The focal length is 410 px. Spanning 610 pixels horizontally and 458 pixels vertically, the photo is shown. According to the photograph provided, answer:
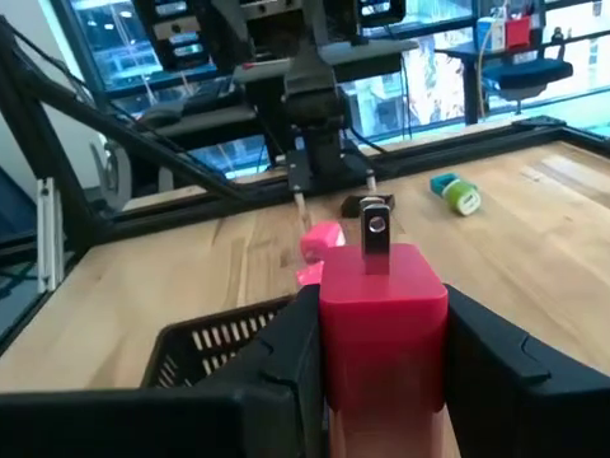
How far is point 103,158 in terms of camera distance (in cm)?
194.8

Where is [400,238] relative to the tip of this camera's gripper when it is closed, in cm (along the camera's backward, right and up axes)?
(-33.4, 8.4, 0.8)

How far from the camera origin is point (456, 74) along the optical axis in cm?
320.1

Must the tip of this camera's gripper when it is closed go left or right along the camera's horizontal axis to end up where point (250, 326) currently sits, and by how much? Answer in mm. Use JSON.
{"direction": "left", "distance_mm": 59}

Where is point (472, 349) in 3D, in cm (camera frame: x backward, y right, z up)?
(-7.2, 3.1, -2.2)

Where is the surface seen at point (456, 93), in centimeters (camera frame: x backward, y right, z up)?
(-325.5, 124.3, 110.7)

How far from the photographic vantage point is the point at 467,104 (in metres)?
2.395

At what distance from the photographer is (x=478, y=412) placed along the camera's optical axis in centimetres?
7.0

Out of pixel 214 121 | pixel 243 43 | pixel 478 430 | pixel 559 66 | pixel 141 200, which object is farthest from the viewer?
pixel 559 66

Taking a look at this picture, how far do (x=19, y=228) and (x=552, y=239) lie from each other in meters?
3.245

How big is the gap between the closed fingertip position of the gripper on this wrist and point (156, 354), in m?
0.212

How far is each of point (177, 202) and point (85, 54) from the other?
3.058 metres

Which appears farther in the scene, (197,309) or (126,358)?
(197,309)

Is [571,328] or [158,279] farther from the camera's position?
[158,279]

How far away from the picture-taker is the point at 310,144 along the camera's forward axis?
23.21 inches

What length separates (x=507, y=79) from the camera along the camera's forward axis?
8.309 ft

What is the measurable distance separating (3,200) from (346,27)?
319.2 centimetres

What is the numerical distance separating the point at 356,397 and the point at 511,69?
118.58 inches

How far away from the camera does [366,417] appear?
8.5cm

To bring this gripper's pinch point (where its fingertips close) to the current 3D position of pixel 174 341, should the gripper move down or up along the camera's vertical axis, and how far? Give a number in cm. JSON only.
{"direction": "down", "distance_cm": 6.0}

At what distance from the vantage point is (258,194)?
60.4 cm

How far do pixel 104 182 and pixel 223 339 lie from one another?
184.3 centimetres

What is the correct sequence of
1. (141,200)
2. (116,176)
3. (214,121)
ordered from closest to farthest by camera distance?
(141,200) → (214,121) → (116,176)

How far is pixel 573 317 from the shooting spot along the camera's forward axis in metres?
0.283

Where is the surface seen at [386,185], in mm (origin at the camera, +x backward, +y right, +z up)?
(-581, 118, 63)

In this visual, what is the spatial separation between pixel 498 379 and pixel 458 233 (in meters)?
0.384

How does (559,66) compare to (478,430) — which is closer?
(478,430)
